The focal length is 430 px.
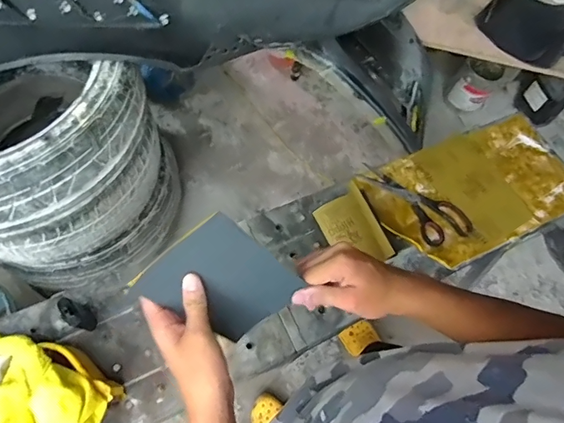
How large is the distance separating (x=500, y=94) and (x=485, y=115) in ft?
0.417

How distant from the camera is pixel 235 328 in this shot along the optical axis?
0.443 meters

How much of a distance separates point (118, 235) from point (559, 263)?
57.24 inches

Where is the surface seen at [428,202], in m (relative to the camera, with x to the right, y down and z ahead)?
(0.282, -0.018, 0.828)

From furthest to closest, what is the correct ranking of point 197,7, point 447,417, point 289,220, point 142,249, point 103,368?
point 142,249, point 197,7, point 289,220, point 103,368, point 447,417

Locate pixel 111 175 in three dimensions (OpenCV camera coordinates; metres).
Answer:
(-0.376, -0.081, 0.939)

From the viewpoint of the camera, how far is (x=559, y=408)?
241 millimetres

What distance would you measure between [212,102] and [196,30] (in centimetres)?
85.4

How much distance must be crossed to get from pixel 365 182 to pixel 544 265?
102.7cm

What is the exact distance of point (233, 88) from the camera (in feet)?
5.666

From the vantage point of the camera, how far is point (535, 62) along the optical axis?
136.4 centimetres

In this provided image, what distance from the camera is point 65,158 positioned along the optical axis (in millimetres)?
804

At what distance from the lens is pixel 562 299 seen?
4.756 feet

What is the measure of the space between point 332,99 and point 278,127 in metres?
0.308

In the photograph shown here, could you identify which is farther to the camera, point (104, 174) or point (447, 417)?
point (104, 174)

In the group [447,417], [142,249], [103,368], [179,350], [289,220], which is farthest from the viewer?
[142,249]

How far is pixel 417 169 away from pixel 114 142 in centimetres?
62.9

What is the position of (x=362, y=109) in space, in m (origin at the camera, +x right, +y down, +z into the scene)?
(0.211, -0.268, 1.123)

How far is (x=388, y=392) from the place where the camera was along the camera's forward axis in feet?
1.206

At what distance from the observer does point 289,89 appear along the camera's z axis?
1776 millimetres

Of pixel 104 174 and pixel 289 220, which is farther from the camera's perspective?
pixel 104 174

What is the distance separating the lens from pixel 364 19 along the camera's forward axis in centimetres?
82.0

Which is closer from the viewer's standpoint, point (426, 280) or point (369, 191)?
point (426, 280)
